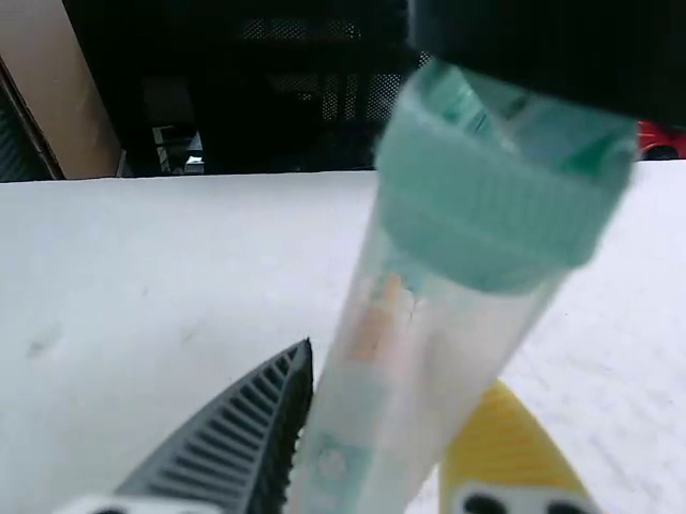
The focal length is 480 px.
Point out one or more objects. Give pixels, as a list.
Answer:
- translucent pouch (429,320)

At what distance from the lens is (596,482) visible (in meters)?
0.247

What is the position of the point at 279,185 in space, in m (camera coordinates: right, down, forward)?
(-0.061, -0.068, 0.459)

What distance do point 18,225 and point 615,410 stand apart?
1.459ft

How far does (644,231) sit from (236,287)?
0.359 meters

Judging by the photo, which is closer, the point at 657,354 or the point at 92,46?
the point at 657,354

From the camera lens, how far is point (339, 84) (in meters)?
0.563

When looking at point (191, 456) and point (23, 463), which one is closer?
point (191, 456)

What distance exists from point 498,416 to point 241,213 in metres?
0.348

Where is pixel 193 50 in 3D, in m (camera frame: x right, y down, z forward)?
(-0.161, -0.222, 0.523)

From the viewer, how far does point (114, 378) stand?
281mm

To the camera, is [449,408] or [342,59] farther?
[342,59]

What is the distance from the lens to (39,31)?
934mm

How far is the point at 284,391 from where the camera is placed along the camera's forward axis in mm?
111

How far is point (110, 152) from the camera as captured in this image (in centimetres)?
122.5

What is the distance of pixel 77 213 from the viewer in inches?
15.87

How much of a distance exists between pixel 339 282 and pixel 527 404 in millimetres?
150

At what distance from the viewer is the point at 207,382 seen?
282 millimetres
